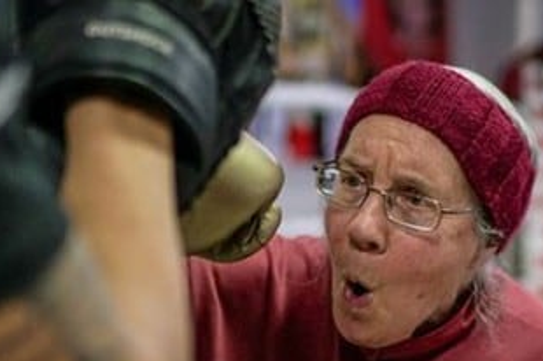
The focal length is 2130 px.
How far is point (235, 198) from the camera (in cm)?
139.9
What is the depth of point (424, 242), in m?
1.856
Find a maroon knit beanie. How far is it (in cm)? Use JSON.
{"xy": [459, 130], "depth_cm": 183.3}
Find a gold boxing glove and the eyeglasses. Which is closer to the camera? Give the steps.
Gold boxing glove: at (235, 205), depth ≈ 139.6 cm
Eyeglasses: at (393, 198), depth ≈ 186.1 cm
Compare the depths: 139.6 < 186.1
Answer: gold boxing glove
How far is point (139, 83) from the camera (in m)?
1.143
